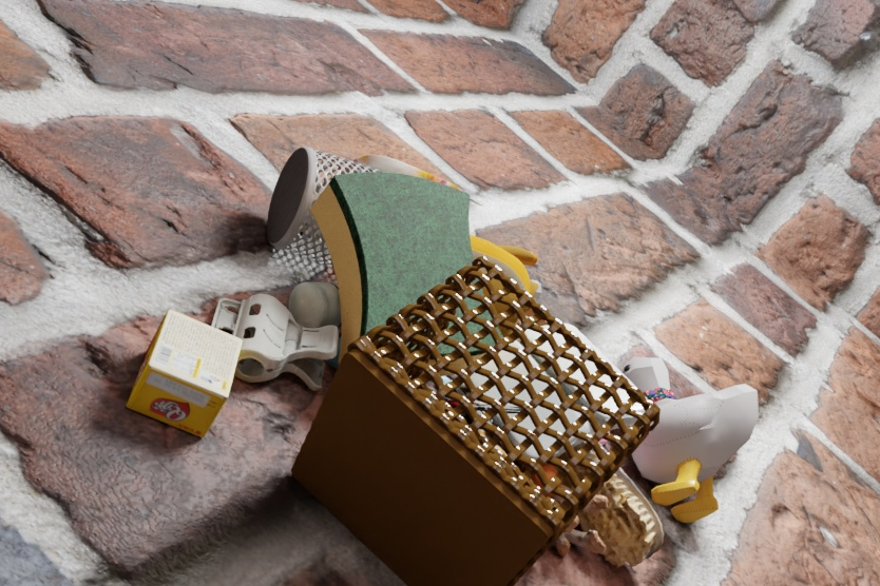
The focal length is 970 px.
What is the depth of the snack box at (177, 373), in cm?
98.2
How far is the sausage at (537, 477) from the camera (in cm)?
120.5
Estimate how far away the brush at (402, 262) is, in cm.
120.3
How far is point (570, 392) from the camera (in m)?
1.20
